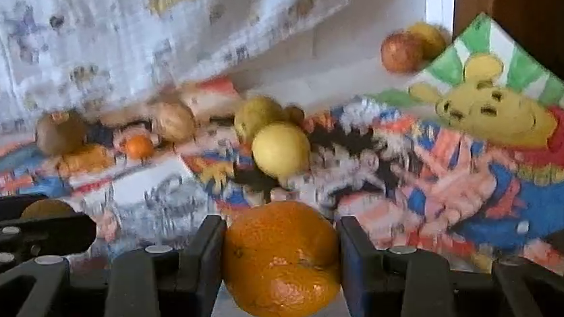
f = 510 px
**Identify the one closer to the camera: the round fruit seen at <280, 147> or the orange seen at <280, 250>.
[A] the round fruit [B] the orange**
[B] the orange

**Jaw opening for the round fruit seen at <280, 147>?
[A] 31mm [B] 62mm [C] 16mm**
[B] 62mm

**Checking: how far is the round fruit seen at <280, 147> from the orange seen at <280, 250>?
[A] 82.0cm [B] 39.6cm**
[B] 39.6cm

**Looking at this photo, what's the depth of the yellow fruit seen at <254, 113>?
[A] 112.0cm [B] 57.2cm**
[B] 57.2cm

